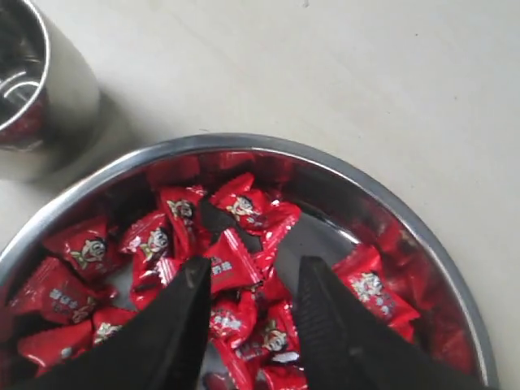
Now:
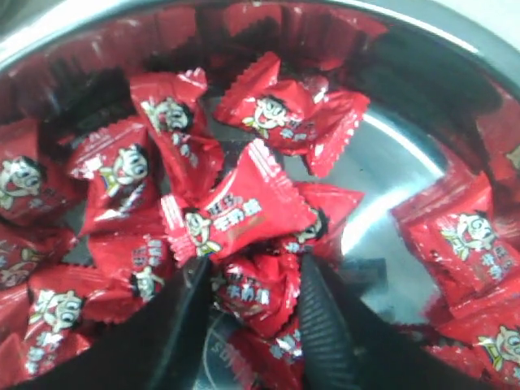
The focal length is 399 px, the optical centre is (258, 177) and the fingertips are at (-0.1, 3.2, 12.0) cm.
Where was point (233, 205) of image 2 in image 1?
[215, 263]
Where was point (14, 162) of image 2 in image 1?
[91, 240]
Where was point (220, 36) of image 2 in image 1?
[213, 166]
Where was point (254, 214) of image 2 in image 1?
[227, 270]
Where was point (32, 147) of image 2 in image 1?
[102, 232]
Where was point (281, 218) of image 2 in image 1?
[243, 274]
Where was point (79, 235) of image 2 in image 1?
[118, 290]
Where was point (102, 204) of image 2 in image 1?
[143, 266]
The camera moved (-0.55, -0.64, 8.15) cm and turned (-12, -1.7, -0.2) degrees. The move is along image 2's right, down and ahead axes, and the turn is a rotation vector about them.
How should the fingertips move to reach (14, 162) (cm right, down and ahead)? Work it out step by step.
Match in image 1: (91, 240)
Lens distortion: small
Without the rotation = (91, 240) rotated by (12, 1.7, 0.2) degrees = (106, 155)
Parallax in x = 106 − 14 = 92 px
Pixels from centre = 106 − 258 = -152 px
Depth = (focal length × move right − pixels from centre × move ahead) ÷ parallax = (399 × (-0.55) − (-152) × 8.15) ÷ 92 = (-219.45 − (-1238.8)) ÷ 92 = 1019.35 ÷ 92 = 11.1 cm
Right of the camera = (x − centre x) × depth ÷ focal length = (14 − 258) × 11.1 ÷ 399 = -6.8 cm
Down from the camera = (y − centre y) × depth ÷ focal length = (162 − 177) × 11.1 ÷ 399 = -0.4 cm
Offset = (right, down, depth) − fingertips = (-6.8, -0.4, 11.1) − (-0.1, 3.2, 12.0) = (-6.7, -3.6, -0.9) cm
If I closed now, would that point be between the fingertips? no
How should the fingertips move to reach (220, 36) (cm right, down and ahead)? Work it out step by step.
Match in image 1: (213, 166)
Lens distortion: small
Without the rotation = (213, 166) rotated by (12, 1.7, 0.2) degrees = (224, 81)
Parallax in y = 81 − 36 = 45 px
Pixels from centre = 81 − 177 = -96 px
Depth = (focal length × move down − pixels from centre × move ahead) ÷ parallax = (399 × (-0.64) − (-96) × 8.15) ÷ 45 = (-255.36 − (-782.4)) ÷ 45 = 527.04 ÷ 45 = 11.7 cm
Right of the camera = (x − centre x) × depth ÷ focal length = (220 − 258) × 11.7 ÷ 399 = -1.1 cm
Down from the camera = (y − centre y) × depth ÷ focal length = (36 − 177) × 11.7 ÷ 399 = -4.1 cm
Offset = (right, down, depth) − fingertips = (-1.1, -4.1, 11.7) − (-0.1, 3.2, 12.0) = (-1.0, -7.3, -0.3) cm
If I closed now, would that point be between the fingertips? no
